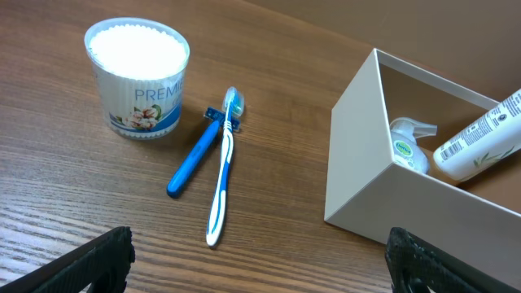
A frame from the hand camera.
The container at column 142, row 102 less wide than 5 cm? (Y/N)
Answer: N
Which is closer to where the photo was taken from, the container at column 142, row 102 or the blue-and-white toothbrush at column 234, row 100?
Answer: The container is nearer.
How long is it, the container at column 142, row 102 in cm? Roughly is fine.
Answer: It's about 11 cm long.
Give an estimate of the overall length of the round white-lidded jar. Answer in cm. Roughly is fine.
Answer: That's around 11 cm.
